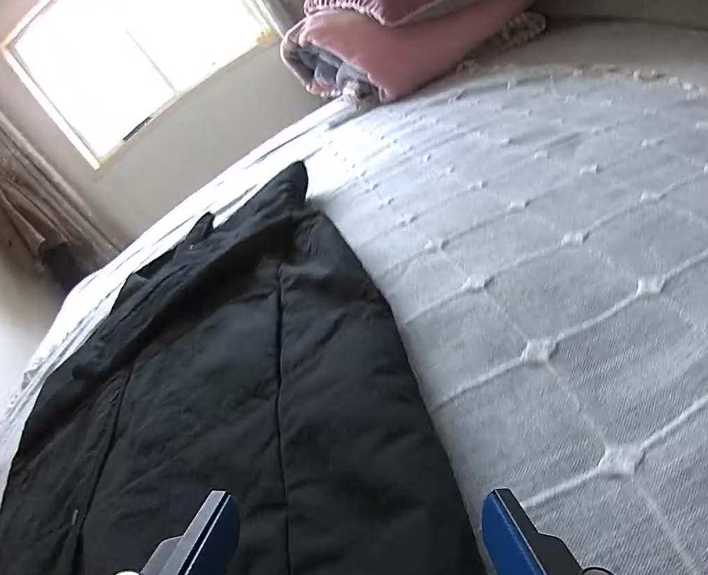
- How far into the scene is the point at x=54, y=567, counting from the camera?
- 22.7 centimetres
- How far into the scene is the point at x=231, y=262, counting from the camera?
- 43.3 centimetres
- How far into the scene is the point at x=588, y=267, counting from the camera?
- 21.3 centimetres
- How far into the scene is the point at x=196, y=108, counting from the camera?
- 218.3 centimetres
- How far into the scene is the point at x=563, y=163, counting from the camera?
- 31.4 centimetres
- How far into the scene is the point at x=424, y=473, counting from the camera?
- 15.1 centimetres
